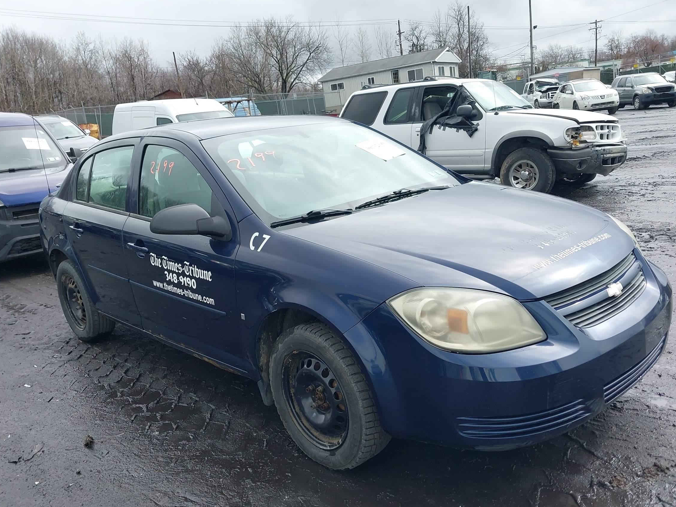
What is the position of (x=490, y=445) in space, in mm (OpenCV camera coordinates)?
(616, 777, 2392)

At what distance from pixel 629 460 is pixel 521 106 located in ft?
25.4

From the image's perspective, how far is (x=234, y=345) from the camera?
3.25 metres

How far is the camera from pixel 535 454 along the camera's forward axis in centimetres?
283

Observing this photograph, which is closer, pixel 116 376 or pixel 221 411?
pixel 221 411

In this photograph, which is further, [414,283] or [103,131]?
[103,131]

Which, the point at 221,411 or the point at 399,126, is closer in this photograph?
the point at 221,411

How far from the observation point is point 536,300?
241 cm

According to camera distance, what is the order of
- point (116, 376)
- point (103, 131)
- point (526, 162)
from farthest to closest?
point (103, 131) → point (526, 162) → point (116, 376)

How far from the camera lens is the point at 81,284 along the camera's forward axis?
185 inches

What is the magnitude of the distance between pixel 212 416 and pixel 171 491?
2.24ft

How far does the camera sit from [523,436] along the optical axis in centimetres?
236

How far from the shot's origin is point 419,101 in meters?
9.43

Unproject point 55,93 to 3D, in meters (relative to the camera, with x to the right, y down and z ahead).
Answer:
(-29.43, -16.70, 62.81)

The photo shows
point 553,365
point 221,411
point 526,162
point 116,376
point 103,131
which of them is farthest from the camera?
point 103,131

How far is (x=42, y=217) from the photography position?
5266 mm

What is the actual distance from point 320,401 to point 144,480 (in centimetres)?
100

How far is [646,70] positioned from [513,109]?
195 feet

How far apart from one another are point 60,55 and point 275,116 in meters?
69.6

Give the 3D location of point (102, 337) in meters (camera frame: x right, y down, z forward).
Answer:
(-1.97, 0.70, 4.99)

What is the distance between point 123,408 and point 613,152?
761 centimetres

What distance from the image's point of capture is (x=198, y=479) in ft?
9.75

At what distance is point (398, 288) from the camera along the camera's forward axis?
8.12 feet
